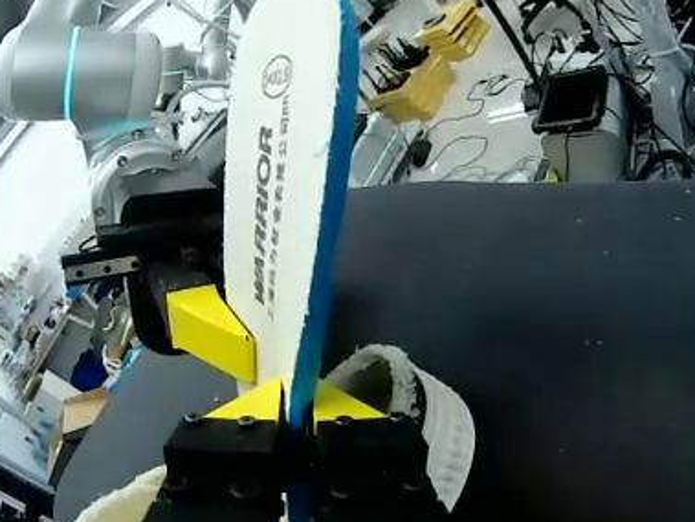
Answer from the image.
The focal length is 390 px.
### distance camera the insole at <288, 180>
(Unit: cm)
9 cm

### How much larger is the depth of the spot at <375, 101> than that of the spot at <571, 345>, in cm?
204 cm

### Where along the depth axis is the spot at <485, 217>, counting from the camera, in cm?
24 cm

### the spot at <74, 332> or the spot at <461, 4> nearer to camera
The spot at <461, 4>

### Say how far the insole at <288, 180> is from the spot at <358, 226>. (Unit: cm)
26 cm

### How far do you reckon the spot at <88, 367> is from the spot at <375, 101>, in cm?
360 cm

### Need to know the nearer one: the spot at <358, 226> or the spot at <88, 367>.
The spot at <358, 226>

